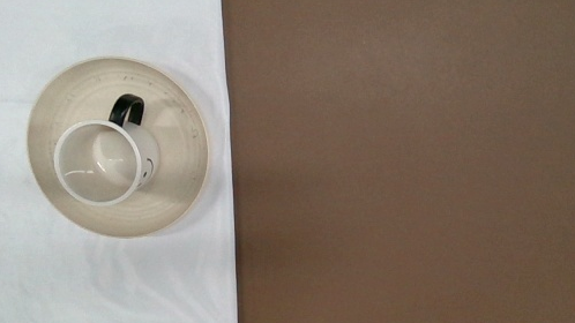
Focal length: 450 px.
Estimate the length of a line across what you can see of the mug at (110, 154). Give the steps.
Real size ≈ 11.3 cm
Edge pixels: (61, 185), (148, 132)
Size in pixels = √((148 − 61)² + (185 − 132)²) = 102 px
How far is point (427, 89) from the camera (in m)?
0.579
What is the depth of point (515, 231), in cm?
61.5
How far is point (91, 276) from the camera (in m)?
0.612
